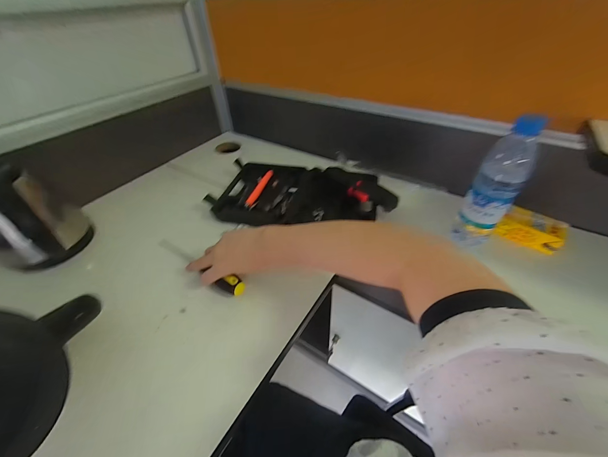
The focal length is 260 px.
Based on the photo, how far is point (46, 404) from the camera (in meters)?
0.24

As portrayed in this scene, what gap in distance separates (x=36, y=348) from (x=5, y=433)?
0.220 ft

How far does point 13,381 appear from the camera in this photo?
235mm

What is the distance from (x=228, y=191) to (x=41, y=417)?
45.1 centimetres

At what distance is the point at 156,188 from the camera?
643 millimetres

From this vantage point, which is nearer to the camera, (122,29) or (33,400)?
(33,400)

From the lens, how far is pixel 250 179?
2.109 feet

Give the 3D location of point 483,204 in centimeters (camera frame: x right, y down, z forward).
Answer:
(29.2, -3.9, 42.0)

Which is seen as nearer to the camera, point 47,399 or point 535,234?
point 47,399

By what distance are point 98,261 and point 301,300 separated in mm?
411

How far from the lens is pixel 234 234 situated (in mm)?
388

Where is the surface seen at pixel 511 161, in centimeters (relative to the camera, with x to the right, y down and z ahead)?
(30.6, -9.8, 38.1)

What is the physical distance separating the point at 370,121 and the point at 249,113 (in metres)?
0.39

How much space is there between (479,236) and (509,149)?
0.17 meters

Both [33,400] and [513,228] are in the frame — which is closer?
[33,400]

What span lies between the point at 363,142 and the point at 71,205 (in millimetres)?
692

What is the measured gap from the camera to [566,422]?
0.432ft

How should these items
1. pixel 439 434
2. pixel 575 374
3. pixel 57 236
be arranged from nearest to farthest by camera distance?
1. pixel 575 374
2. pixel 439 434
3. pixel 57 236

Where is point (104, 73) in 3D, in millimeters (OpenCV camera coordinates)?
(-689, -534, 895)

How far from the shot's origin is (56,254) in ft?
1.53

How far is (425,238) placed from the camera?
0.27 metres

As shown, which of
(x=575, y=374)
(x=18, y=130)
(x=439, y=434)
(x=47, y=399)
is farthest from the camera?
(x=18, y=130)

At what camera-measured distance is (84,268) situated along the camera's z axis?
1.635 feet
